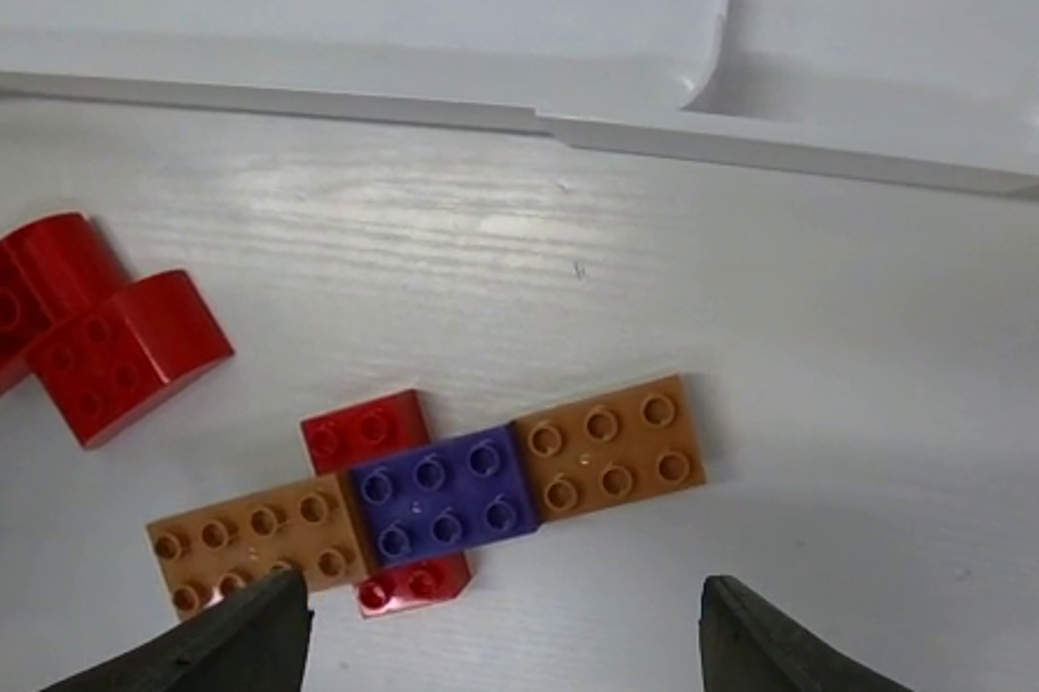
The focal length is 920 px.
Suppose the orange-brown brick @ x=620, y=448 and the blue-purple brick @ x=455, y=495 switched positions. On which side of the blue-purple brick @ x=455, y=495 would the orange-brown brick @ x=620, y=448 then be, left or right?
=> left
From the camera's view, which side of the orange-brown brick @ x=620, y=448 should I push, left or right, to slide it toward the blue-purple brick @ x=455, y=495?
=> right
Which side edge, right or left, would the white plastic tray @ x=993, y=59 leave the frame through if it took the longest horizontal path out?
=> left
